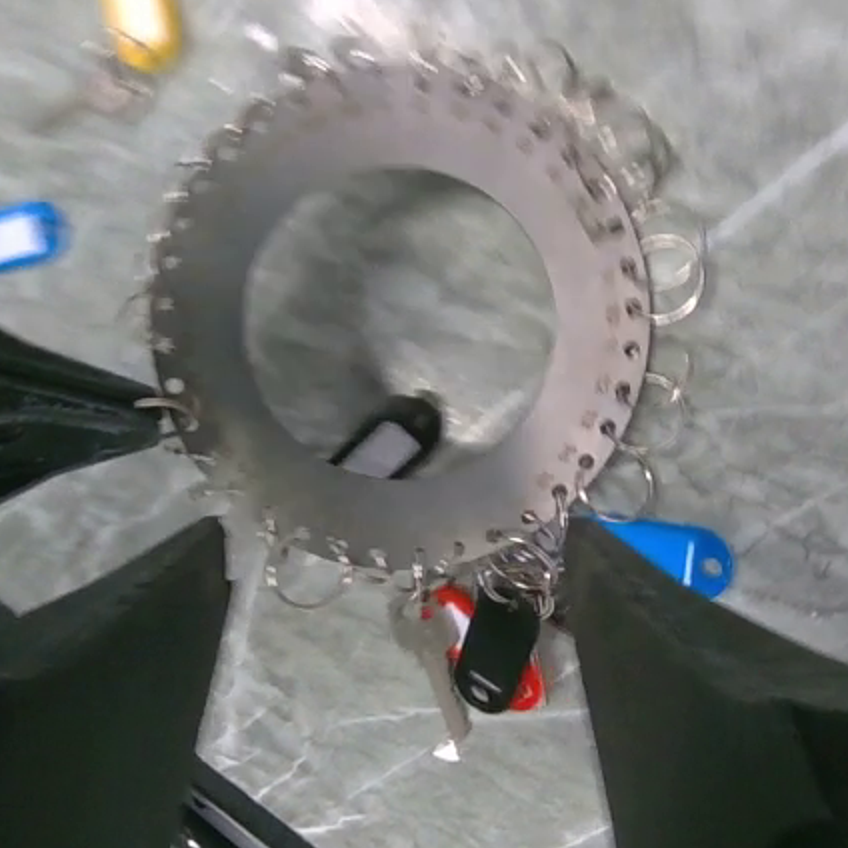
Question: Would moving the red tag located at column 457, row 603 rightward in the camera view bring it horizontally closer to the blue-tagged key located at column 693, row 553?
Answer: yes

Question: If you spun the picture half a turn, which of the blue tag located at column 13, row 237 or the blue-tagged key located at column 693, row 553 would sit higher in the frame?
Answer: the blue-tagged key

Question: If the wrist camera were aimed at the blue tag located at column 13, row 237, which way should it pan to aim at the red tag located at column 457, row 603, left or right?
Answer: right

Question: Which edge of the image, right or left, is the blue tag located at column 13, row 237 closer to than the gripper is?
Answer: left

